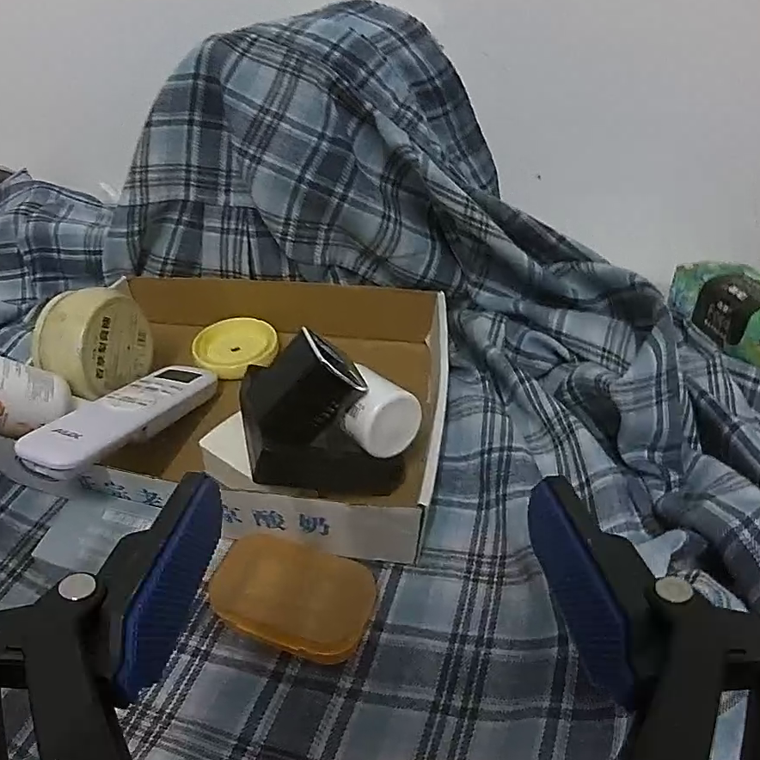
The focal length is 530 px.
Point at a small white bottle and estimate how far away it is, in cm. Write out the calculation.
Position in the image: (385, 423)
Edge pixels: (359, 445), (396, 384)
Apparent size = sqrt((396 - 359)^2 + (445 - 384)^2) = 71 px
True size ≈ 3.1 cm
Distance = focal length * true size / apparent size = 530 * 3.1 / 71 = 23.1 cm
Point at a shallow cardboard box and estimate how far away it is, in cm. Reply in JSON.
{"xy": [432, 423], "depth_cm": 24.3}
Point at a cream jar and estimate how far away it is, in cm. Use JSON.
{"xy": [98, 340], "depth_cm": 26.9}
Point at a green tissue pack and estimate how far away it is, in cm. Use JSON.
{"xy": [746, 310], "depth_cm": 31.9}
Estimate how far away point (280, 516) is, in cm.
20.5
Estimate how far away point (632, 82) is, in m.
0.38
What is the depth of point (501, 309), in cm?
33.8
